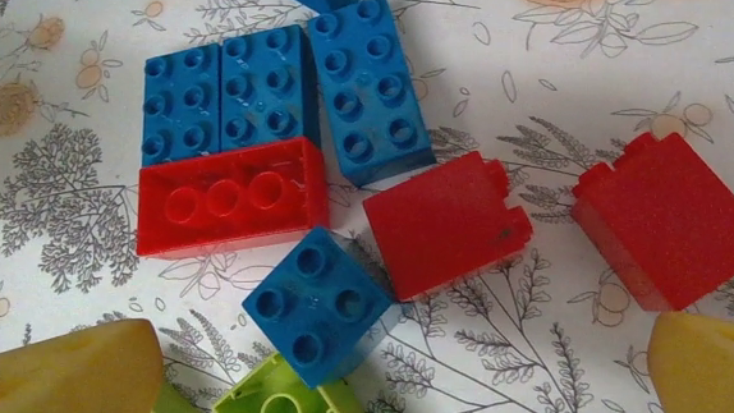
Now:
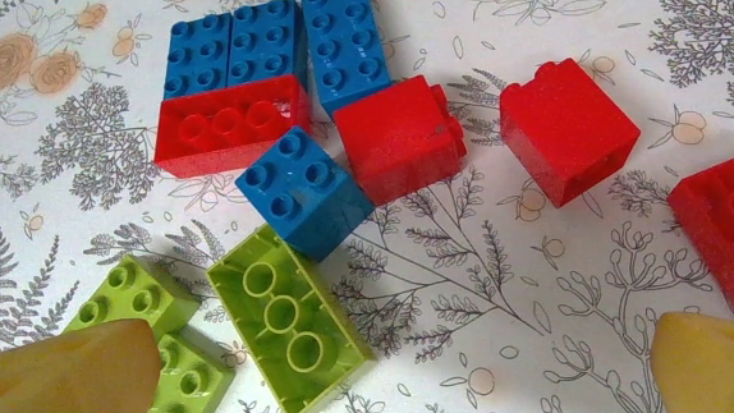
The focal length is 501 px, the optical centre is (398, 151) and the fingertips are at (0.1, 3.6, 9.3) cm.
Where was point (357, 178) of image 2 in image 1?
[397, 292]
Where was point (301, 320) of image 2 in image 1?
out of view
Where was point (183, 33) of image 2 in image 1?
[161, 73]
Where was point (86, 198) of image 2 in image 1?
[59, 277]
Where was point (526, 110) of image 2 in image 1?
[616, 203]
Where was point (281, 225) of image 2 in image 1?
[309, 374]
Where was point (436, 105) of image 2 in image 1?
[496, 195]
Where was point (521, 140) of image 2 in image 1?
[606, 236]
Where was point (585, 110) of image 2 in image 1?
[699, 210]
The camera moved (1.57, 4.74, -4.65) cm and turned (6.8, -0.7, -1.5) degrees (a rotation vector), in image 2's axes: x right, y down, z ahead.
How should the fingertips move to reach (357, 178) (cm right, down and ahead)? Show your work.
Match in image 1: (397, 292)
Lens distortion: small
With the camera's turn undone = (397, 292) rotated by (-6.8, 0.7, 1.5) degrees = (399, 359)
Disparity in y = 359 - 178 = 181 px
Pixels from centre = 359 - 151 = 208 px
Depth = (focal length * move down - pixels from centre * move ahead) / disparity = (501 * 4.74 - 208 * (-4.65)) / 181 = (2374.74 - (-967.2)) / 181 = 3341.94 / 181 = 18.5 cm
Right of the camera = (x - centre x) * depth / focal length = (357 - 398) * 18.5 / 501 = -1.5 cm
Down from the camera = (y - centre y) * depth / focal length = (178 - 151) * 18.5 / 501 = 1.0 cm
Offset = (right, down, depth) - fingertips = (-1.5, 1.0, 18.5) - (0.1, 3.6, 9.3) = (-1.6, -2.6, 9.2) cm
If I closed now, would that point be between the fingertips? no
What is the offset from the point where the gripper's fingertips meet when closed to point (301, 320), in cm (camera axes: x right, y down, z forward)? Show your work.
Match in image 1: out of view, so can't triangulate
Depth by eye: about 17.5 cm
Right of the camera = (x - centre x) * depth / focal length = (301 - 398) * 17.5 / 501 = -3.4 cm
Down from the camera = (y - centre y) * depth / focal length = (320 - 151) * 17.5 / 501 = 5.9 cm
Offset = (right, down, depth) - fingertips = (-3.4, 5.9, 17.5) - (0.1, 3.6, 9.3) = (-3.5, 2.3, 8.2) cm
If I closed now, would that point be between the fingertips? no
